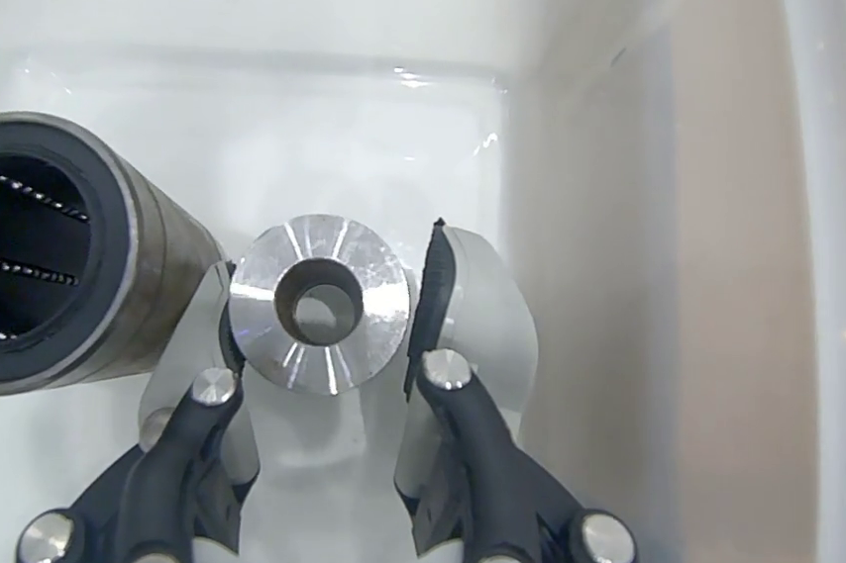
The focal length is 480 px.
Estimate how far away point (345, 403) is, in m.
0.147
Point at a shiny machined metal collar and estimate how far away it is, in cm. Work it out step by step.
Pixel: (373, 277)
Edges: (229, 305), (410, 305)
Apparent size = 410 − 229 = 181 px
True size ≈ 3.9 cm
Distance from the camera = focal length × true size ÷ apparent size = 480 × 3.9 ÷ 181 = 10.3 cm
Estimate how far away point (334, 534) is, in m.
0.142
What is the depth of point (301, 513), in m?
0.143
